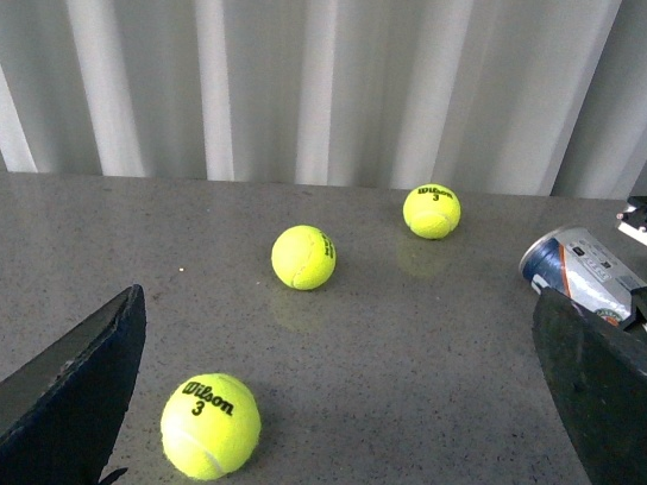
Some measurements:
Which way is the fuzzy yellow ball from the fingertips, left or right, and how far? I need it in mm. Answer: left by 60
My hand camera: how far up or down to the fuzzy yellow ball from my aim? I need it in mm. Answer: down by 203
